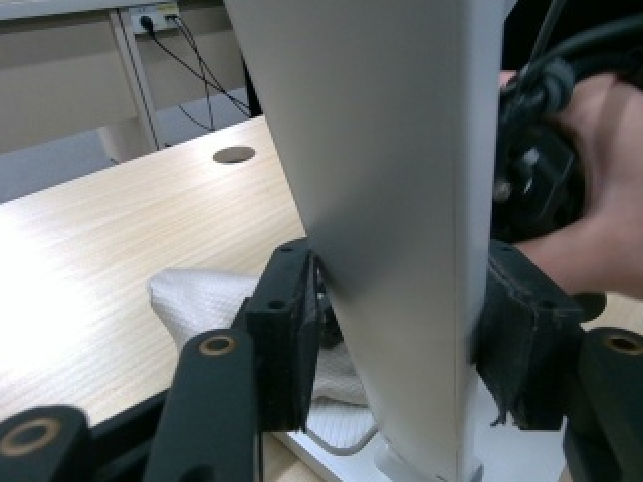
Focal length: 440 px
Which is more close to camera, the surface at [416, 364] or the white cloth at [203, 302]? The surface at [416, 364] is closer to the camera.
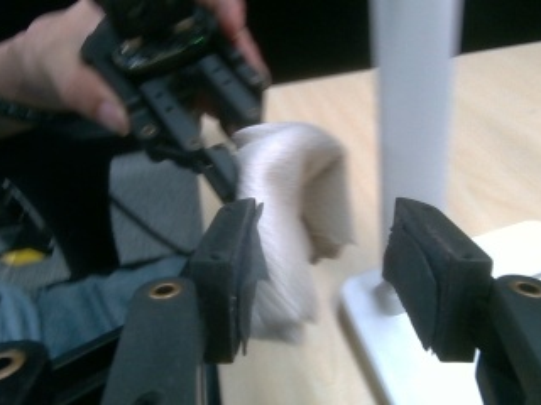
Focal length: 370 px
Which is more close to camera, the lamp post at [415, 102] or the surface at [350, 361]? The lamp post at [415, 102] is closer to the camera.
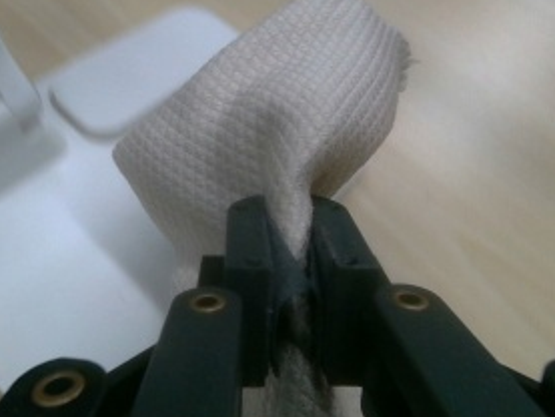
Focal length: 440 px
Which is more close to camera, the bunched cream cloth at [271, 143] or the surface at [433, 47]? The bunched cream cloth at [271, 143] is closer to the camera.
